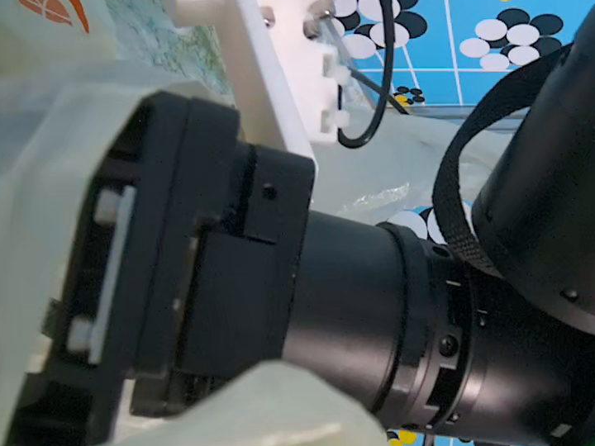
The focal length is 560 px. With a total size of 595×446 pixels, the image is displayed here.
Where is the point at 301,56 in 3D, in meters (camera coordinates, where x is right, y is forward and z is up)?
(0.002, 0.162, 0.044)

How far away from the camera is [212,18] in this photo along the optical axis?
0.534 feet

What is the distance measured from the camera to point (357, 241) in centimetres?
13.9

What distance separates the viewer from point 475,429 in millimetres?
144

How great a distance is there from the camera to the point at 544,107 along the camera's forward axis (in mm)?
124

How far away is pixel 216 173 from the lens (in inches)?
3.73

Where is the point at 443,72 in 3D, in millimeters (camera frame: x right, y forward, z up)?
(222, 827, 208)

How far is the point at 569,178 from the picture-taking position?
0.117m

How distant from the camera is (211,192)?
0.094 metres

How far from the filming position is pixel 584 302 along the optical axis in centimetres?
12.2

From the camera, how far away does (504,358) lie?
13.6 centimetres
